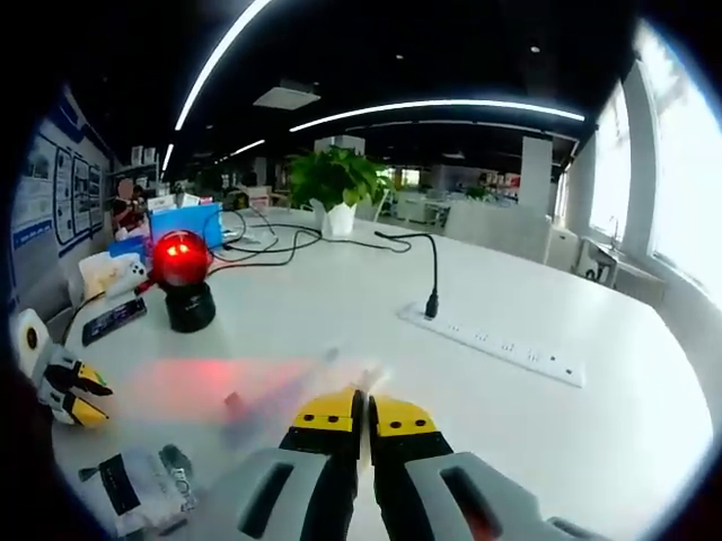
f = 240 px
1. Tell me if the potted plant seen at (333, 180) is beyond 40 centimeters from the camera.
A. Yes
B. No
A
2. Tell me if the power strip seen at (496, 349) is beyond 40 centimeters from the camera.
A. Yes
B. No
B
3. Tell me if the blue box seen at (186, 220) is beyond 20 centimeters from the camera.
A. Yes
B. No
A
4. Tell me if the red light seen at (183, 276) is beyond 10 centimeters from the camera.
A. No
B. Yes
B
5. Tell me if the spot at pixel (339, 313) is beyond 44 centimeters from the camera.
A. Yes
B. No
B
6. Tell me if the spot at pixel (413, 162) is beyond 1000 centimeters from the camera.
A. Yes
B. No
B
